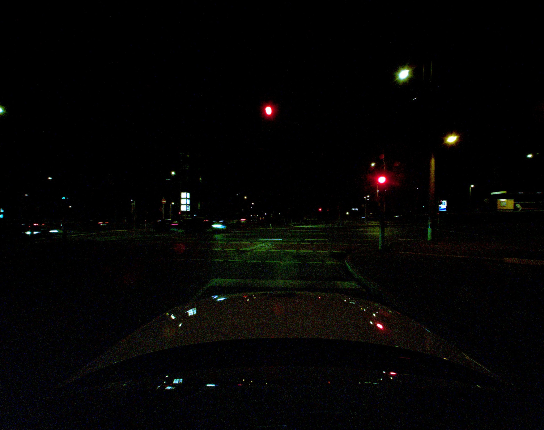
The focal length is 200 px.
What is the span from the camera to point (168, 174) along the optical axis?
60233mm

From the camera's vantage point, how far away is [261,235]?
15861 millimetres

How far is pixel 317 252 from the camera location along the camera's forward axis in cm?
873

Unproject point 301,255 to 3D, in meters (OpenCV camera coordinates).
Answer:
(1.02, 1.63, 8.06)

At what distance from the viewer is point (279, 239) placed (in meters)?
13.2

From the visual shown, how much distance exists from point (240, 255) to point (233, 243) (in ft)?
12.0

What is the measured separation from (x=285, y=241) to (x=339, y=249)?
3.92 m

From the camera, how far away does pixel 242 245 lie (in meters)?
10.4

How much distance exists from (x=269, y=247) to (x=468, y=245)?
8.71m

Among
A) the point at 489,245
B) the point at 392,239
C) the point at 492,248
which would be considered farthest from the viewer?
the point at 392,239

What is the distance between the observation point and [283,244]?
10954 mm

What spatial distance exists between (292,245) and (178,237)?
952 centimetres

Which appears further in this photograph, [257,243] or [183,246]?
[257,243]

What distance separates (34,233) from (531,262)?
99.8 ft

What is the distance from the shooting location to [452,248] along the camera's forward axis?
8118 millimetres

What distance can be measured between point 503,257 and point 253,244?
31.6 feet

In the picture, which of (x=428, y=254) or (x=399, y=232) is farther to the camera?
(x=399, y=232)

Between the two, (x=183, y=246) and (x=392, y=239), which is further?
(x=392, y=239)

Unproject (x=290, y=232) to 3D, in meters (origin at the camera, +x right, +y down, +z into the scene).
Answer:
(1.36, 1.65, 18.29)

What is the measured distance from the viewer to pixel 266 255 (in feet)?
26.1

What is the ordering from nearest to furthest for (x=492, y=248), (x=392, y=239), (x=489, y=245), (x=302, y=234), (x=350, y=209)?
1. (x=492, y=248)
2. (x=489, y=245)
3. (x=392, y=239)
4. (x=302, y=234)
5. (x=350, y=209)

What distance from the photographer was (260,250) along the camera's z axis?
911cm

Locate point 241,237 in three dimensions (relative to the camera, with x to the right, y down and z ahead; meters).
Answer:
(-2.51, 1.68, 14.73)
